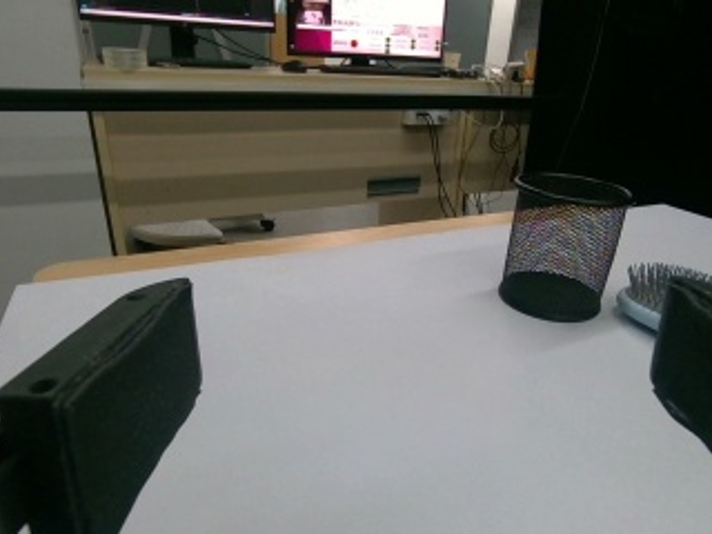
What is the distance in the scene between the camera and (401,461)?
0.237 m

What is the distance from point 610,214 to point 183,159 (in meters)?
1.276

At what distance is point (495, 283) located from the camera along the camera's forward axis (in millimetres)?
431

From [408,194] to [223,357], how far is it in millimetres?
1489

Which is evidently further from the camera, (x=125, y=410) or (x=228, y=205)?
(x=228, y=205)

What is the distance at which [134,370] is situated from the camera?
0.234 feet

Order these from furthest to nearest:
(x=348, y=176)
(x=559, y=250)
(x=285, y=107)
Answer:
(x=348, y=176), (x=285, y=107), (x=559, y=250)

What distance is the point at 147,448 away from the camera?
75 millimetres

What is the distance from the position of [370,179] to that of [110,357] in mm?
1617

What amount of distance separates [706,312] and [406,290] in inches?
13.36

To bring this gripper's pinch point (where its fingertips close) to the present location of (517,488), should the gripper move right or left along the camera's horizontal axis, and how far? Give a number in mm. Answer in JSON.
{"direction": "right", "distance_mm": 62}

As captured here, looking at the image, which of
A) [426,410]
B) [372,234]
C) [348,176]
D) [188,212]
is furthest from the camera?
[348,176]

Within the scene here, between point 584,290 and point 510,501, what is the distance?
0.660 feet

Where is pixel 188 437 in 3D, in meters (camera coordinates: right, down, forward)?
(-0.085, 0.086, 0.247)

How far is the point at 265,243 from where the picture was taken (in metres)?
0.551

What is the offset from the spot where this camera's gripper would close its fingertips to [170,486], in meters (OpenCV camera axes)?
(-0.097, 0.091, 0.106)

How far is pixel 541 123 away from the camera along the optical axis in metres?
1.517

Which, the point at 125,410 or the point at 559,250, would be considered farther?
the point at 559,250

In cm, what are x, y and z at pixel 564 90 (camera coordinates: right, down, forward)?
(63.6, -54.1, 144.9)

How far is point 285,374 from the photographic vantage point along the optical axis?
0.979ft

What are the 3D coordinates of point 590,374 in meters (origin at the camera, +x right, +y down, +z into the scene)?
(0.152, 0.070, 0.307)

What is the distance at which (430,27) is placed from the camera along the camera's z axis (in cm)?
182.1

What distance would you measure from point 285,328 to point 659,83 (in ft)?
5.160

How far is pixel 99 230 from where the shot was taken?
1335 millimetres

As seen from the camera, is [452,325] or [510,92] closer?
[452,325]

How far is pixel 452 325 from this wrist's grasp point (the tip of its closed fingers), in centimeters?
25.6

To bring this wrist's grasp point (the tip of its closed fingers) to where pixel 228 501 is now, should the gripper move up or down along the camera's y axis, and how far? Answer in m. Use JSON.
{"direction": "down", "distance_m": 0.095}
